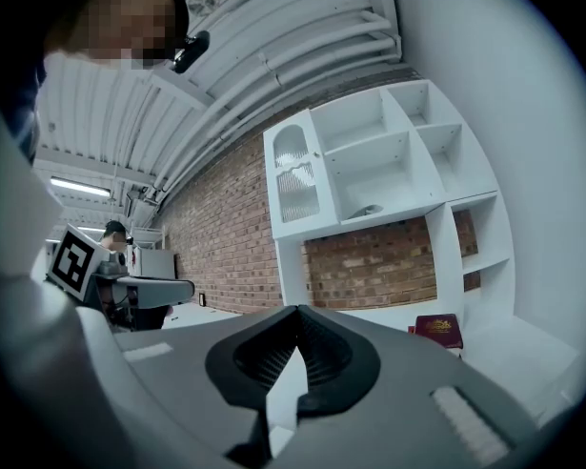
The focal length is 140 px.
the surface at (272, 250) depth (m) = 1.040
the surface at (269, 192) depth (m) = 0.680
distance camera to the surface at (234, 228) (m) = 1.258
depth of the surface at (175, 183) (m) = 1.843
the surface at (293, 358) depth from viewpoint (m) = 0.472
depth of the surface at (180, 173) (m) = 1.706
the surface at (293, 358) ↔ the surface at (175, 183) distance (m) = 2.635
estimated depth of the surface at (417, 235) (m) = 0.609
